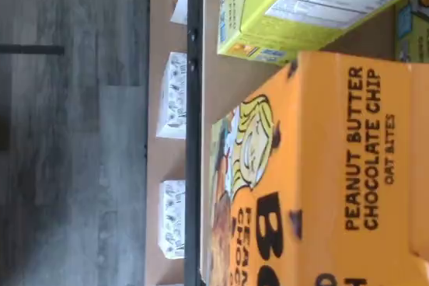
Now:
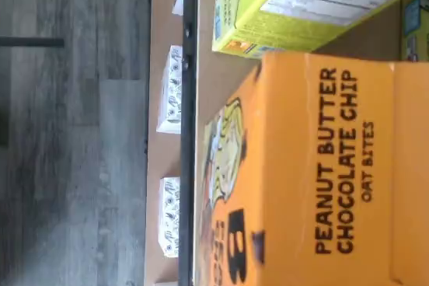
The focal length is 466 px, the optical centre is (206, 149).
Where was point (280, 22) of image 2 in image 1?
[283, 25]
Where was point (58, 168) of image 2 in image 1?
[59, 173]
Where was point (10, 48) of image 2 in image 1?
[11, 55]
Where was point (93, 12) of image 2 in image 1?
[93, 20]
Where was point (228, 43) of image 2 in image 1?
[232, 46]
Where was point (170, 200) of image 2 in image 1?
[171, 203]
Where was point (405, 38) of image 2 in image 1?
[398, 41]
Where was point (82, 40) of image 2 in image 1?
[82, 46]
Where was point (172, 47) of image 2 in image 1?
[171, 53]
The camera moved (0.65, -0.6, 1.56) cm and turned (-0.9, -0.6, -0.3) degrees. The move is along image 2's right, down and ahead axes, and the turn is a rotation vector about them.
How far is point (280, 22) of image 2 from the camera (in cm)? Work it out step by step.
In image 1: (283, 25)
Lens distortion: small
Corrected for the turn = (283, 25) rotated by (0.9, 0.6, 0.3) degrees = (289, 17)
Disparity in x = 289 - 280 = 9 px, too small to triangulate
Estimated depth ≈ 20.9 cm
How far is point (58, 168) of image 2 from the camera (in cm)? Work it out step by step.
In image 1: (59, 173)
Lens distortion: small
Corrected for the turn = (59, 173) rotated by (0.9, 0.6, 0.3) degrees = (64, 165)
Disparity in x = 64 - 58 = 6 px, too small to triangulate
Estimated depth ≈ 94.7 cm
